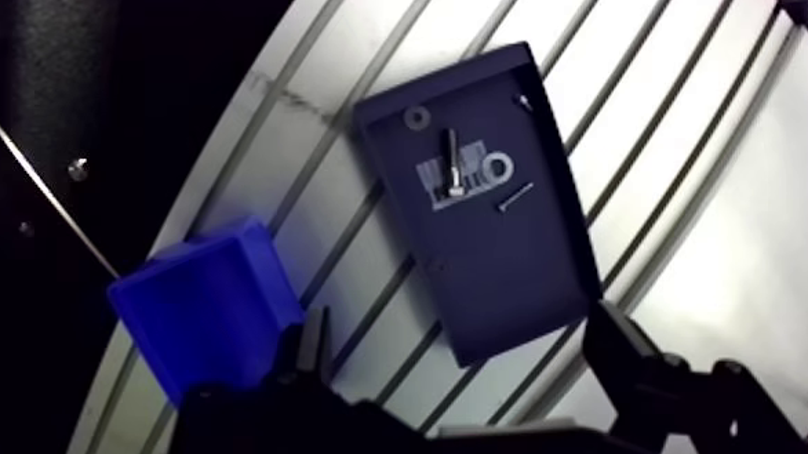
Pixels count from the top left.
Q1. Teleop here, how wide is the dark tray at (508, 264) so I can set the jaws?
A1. 4.9 inches

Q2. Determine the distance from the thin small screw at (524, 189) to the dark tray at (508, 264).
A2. 2.3 inches

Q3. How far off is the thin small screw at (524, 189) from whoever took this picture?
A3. 14.6 inches

